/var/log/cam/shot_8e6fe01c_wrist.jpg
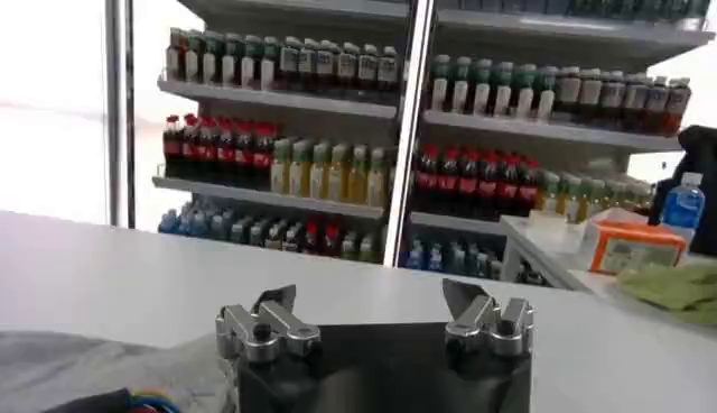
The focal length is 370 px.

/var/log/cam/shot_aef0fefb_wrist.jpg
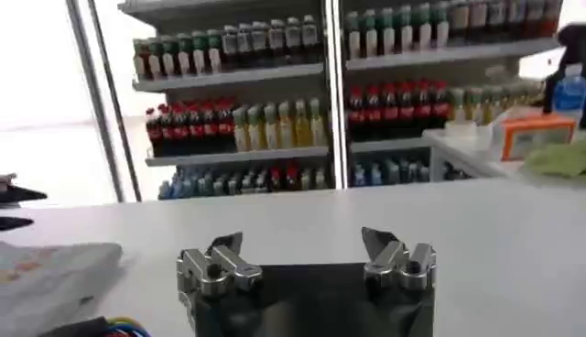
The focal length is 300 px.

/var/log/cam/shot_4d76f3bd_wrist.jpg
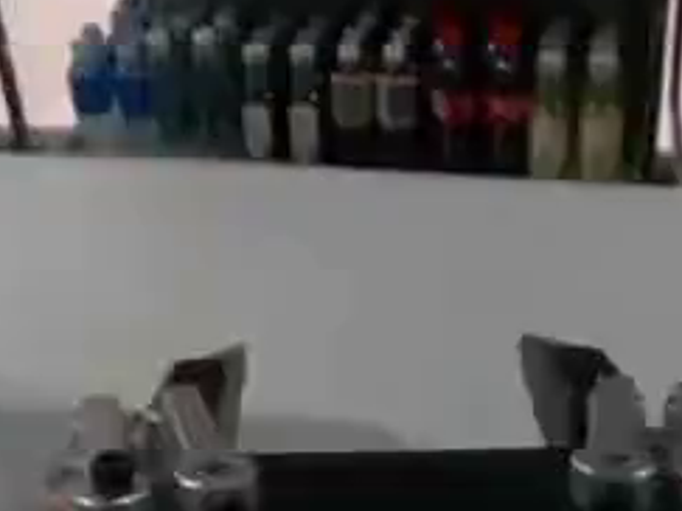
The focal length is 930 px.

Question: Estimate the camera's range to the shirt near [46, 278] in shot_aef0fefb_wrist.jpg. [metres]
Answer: About 0.39m.

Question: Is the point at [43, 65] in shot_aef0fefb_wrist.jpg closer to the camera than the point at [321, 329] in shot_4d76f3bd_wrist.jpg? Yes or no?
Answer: No.

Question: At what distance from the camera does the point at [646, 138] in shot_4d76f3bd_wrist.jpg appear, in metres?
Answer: About 1.19m.

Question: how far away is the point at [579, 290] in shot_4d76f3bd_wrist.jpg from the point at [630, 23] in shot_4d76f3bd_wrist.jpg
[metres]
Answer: About 0.99m.

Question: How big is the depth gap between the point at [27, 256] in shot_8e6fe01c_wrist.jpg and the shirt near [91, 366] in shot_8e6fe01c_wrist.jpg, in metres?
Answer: About 0.19m.

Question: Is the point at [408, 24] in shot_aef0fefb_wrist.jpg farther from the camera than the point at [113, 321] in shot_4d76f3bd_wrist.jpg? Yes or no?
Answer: Yes.

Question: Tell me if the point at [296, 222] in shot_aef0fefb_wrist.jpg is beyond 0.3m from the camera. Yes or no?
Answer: Yes.

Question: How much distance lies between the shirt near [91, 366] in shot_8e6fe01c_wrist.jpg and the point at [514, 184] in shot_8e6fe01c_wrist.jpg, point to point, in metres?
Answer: About 1.27m.

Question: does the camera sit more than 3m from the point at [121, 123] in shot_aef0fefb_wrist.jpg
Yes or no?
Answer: No.

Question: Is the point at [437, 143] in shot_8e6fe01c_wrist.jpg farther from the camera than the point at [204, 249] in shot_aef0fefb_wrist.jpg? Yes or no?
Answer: Yes.

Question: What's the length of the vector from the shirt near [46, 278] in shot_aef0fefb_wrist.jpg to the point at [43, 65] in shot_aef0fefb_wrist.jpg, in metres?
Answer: About 2.36m.

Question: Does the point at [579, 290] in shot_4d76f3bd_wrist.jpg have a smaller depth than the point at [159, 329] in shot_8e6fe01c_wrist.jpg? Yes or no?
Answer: No.

